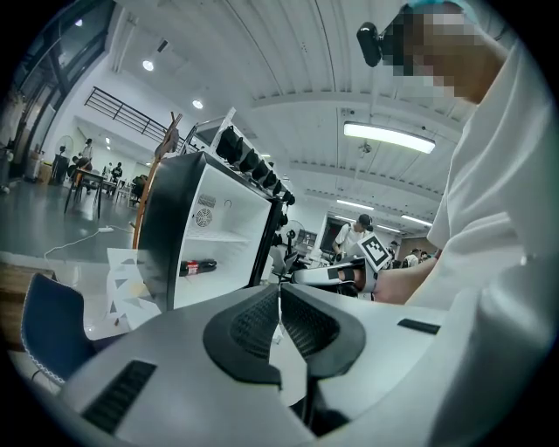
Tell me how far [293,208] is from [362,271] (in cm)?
479.0

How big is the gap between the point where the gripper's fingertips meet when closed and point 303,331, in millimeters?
41

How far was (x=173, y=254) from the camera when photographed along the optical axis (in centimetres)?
25.4

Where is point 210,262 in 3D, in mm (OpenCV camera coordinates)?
(-320, 185, 567)

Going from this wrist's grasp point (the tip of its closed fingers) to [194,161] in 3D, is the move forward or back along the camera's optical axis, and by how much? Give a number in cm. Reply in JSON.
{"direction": "forward", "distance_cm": 14.9}

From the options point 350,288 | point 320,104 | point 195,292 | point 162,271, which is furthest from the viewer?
point 320,104

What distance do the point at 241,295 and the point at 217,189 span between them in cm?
50.1

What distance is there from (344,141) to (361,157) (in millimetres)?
397

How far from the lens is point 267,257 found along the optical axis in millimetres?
628

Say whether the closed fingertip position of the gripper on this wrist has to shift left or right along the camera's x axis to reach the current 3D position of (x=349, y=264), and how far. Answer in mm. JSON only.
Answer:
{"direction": "right", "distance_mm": 119}

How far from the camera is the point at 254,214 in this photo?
0.623 metres

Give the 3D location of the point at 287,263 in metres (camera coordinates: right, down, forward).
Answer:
(0.127, 0.599, 1.908)

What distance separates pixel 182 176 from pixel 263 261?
0.481 metres

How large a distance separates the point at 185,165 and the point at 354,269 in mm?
436

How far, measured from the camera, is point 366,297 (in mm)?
191

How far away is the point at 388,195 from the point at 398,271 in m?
3.995

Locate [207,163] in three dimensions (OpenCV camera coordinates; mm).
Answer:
(-169, -140, 273)

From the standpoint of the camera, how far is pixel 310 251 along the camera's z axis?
512.6 centimetres

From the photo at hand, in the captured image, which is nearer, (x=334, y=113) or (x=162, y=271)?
(x=162, y=271)

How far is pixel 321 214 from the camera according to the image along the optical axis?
464.9 centimetres

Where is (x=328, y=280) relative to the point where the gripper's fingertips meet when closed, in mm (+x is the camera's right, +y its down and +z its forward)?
(77, 46, 99)

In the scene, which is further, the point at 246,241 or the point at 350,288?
the point at 246,241

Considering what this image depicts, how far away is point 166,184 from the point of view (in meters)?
0.297

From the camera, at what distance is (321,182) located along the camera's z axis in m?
3.753

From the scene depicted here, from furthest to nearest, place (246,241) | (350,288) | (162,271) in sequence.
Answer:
(246,241) → (162,271) → (350,288)

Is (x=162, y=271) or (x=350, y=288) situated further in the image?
(x=162, y=271)

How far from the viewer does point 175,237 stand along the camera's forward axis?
25.3 cm
